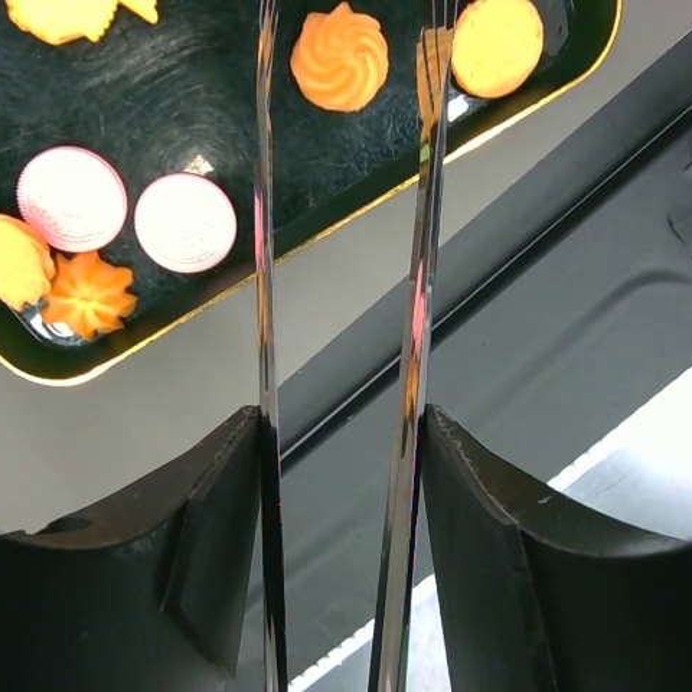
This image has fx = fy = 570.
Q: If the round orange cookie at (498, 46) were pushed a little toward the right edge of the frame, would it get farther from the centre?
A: yes
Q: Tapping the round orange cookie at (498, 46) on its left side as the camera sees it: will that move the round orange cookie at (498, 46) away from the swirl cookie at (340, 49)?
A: yes
